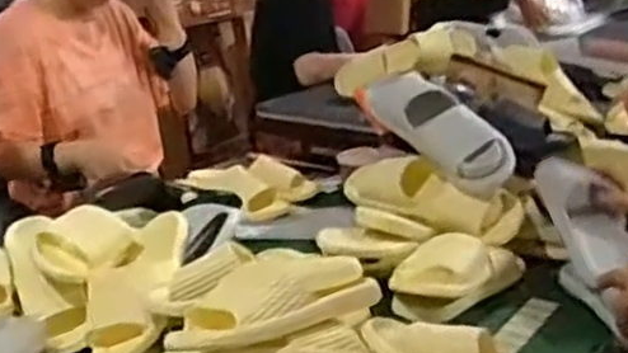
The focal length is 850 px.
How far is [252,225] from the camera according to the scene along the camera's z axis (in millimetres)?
1607

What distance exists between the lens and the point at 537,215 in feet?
4.66

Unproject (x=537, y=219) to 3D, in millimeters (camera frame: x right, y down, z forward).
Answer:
(366, 70, 1428)

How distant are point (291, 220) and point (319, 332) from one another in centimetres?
72.5

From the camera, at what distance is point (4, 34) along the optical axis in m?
1.67

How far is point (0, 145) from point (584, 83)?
1289 millimetres

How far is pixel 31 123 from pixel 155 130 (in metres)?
0.37

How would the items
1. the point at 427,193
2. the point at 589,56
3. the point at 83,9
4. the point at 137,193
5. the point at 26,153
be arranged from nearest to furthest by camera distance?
1. the point at 137,193
2. the point at 427,193
3. the point at 26,153
4. the point at 83,9
5. the point at 589,56

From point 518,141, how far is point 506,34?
757 millimetres

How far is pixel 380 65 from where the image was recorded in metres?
2.17

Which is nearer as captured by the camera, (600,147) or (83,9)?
(600,147)

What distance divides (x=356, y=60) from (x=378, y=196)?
30.25 inches

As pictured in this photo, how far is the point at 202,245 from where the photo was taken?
1143 millimetres

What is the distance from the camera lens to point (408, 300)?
4.098ft

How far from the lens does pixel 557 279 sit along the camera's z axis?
1.36 metres

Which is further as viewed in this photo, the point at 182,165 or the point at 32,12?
the point at 182,165

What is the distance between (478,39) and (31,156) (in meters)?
1.16

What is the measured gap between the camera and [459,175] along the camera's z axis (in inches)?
55.78

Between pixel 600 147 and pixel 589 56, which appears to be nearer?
pixel 600 147

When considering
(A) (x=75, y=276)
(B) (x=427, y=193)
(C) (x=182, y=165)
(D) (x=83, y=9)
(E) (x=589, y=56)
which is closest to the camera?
(A) (x=75, y=276)

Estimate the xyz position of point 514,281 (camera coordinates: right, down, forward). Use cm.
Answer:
(32.4, 17.0, 140.3)

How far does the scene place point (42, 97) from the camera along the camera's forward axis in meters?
1.70

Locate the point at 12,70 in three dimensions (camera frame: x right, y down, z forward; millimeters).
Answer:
(-596, -210, 1662)
